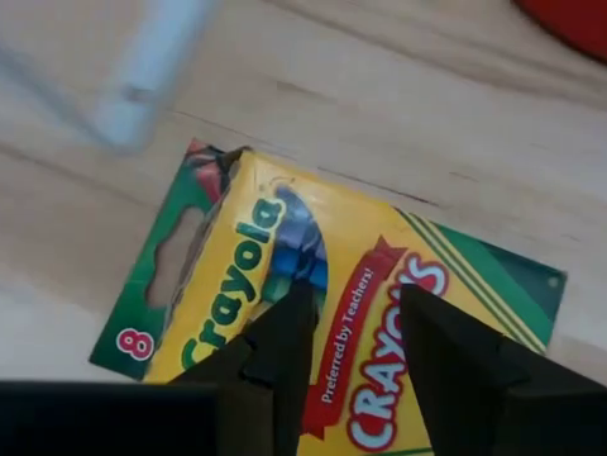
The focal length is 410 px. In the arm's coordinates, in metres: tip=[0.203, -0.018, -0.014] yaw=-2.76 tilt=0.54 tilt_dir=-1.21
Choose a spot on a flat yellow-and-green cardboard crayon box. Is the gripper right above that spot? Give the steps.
Flat yellow-and-green cardboard crayon box: at (330, 304)
Spot straight below the gripper: (358, 299)
Offset right in the image ~ -0.007 m
Offset up in the image ~ -0.001 m
Image right, in the arm's axes = (cos(yaw), sin(yaw)) = (cos(-2.76), sin(-2.76)) = (-0.928, -0.372)
Image up, in the arm's axes = (-sin(yaw), cos(yaw)) = (0.372, -0.928)
Move = offset right * image right + offset up * image up = -0.007 * (-0.928, -0.372) + (-0.001) * (0.372, -0.928) = (0.006, 0.004) m
Target = tip + move = (0.203, -0.018) + (0.006, 0.004) = (0.209, -0.014) m
Length of the move = sqrt(0.006**2 + 0.004**2) = 0.007 m
Lined up (within 0.02 m)? 0.007 < 0.02, so yes
